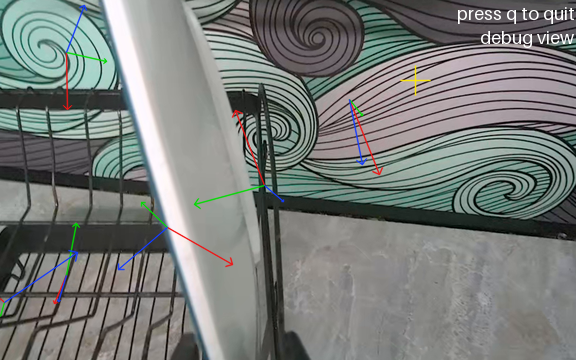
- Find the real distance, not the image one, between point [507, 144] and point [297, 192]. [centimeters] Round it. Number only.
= 27
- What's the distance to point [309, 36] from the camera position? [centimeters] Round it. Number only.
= 39
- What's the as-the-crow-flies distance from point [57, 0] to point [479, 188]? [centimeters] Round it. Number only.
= 58
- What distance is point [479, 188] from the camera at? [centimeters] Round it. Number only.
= 55
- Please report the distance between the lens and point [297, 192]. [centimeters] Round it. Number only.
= 55
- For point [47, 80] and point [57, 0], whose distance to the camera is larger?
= point [47, 80]
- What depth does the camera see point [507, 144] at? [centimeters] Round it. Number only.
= 50
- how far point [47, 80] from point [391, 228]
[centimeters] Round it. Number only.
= 49
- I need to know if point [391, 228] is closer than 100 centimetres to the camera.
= yes
